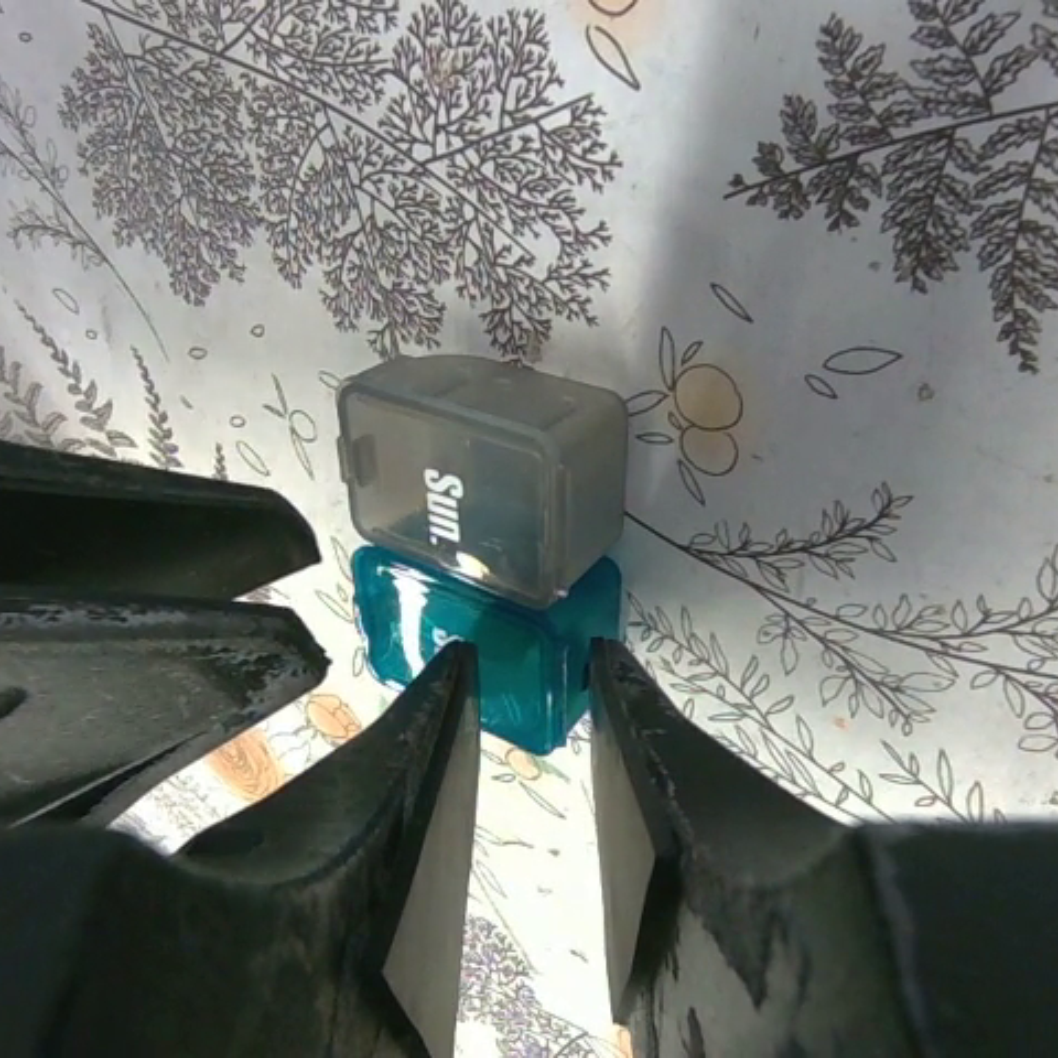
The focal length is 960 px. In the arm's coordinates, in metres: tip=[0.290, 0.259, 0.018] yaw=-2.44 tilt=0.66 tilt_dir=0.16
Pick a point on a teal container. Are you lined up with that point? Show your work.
Teal container: at (424, 611)
Going straight down, the gripper lands at: (535, 656)
Offset right in the image ≈ -0.016 m
Offset up in the image ≈ 0.006 m
Image right, in the arm's axes = (cos(yaw), sin(yaw)) = (cos(-2.44), sin(-2.44)) = (-0.764, -0.645)
Image up, in the arm's axes = (-sin(yaw), cos(yaw)) = (0.645, -0.764)
Move = offset right × image right + offset up × image up = -0.016 × (-0.764, -0.645) + 0.006 × (0.645, -0.764) = (0.016, 0.006) m
Target = tip + move = (0.290, 0.259) + (0.016, 0.006) = (0.306, 0.265) m
Distance to move = √(0.016² + 0.006²) = 0.017 m
Lined up (within 0.02 m)? 0.017 < 0.02, so yes
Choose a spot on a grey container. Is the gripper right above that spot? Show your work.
Grey container: at (481, 446)
Going straight down, the gripper lands at: (535, 656)
Offset right in the image ≈ -0.003 m
Offset up in the image ≈ 0.038 m
Image right, in the arm's axes = (cos(yaw), sin(yaw)) = (cos(-2.44), sin(-2.44)) = (-0.764, -0.645)
Image up, in the arm's axes = (-sin(yaw), cos(yaw)) = (0.645, -0.764)
Move = offset right × image right + offset up × image up = -0.003 × (-0.764, -0.645) + 0.038 × (0.645, -0.764) = (0.027, -0.027) m
Target = tip + move = (0.290, 0.259) + (0.027, -0.027) = (0.317, 0.232) m
Distance to move = √(0.027² + (-0.027)²) = 0.038 m
Lined up (within 0.02 m)? 0.038 ≥ 0.02, so no
